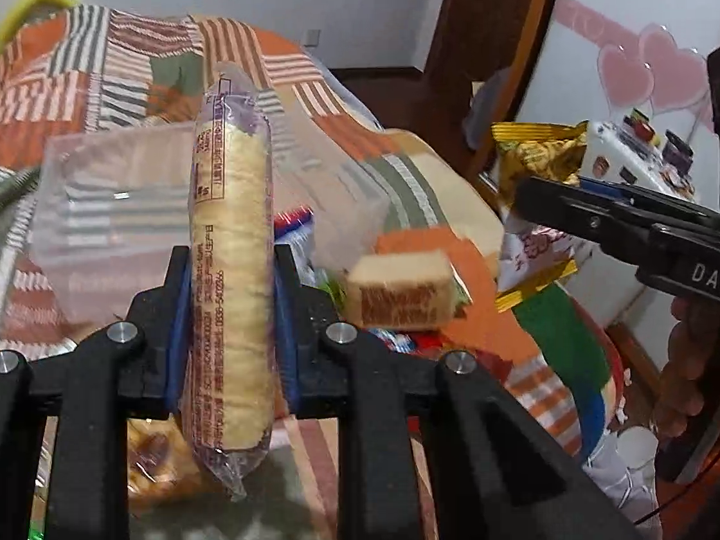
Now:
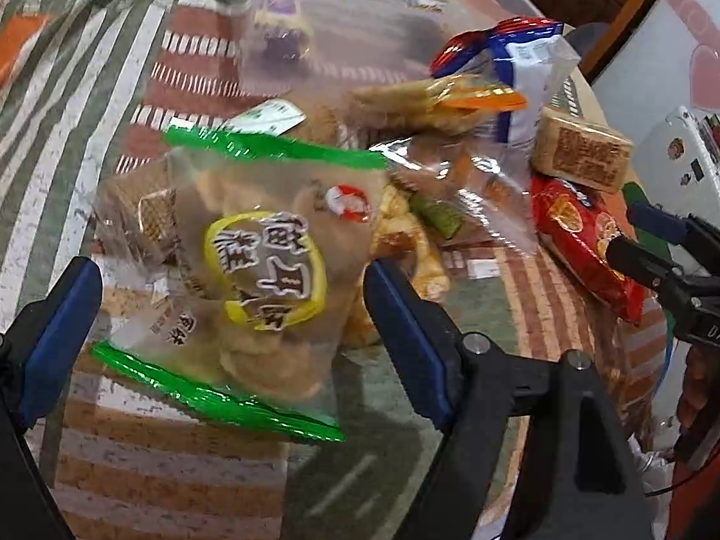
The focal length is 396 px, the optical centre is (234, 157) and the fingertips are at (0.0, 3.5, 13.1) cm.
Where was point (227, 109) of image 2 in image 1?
[62, 336]
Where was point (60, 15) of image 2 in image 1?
out of view
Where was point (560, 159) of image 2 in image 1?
[370, 316]
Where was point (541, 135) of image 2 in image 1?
[346, 299]
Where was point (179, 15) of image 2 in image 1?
[27, 253]
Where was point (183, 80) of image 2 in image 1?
[30, 313]
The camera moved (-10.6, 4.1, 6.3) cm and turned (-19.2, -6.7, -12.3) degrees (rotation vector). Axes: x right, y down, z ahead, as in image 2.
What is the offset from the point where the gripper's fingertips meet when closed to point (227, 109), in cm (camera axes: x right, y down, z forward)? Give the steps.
Same point in image 1: (62, 336)
Lens distortion: too large to triangulate
Estimated depth: about 22.2 cm
Right of the camera = (x - centre x) * depth / focal length = (227 - 234) * 22.2 / 396 = -0.4 cm
Down from the camera = (y - centre y) * depth / focal length = (109 - 157) * 22.2 / 396 = -2.7 cm
Offset = (right, down, depth) - fingertips = (-0.4, -2.7, 22.2) - (0.0, 3.5, 13.1) = (-0.4, -6.2, 9.1) cm
If I closed now, would that point be between the fingertips? no
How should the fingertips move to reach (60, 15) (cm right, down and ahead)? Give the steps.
Same point in image 1: out of view, so can't triangulate
Estimated depth: about 23.6 cm
Right of the camera: about -11.7 cm
Down from the camera: about -9.6 cm
Offset = (right, down, depth) - fingertips = (-11.7, -9.6, 23.6) - (0.0, 3.5, 13.1) = (-11.7, -13.1, 10.5) cm
If I closed now, would that point be between the fingertips? no
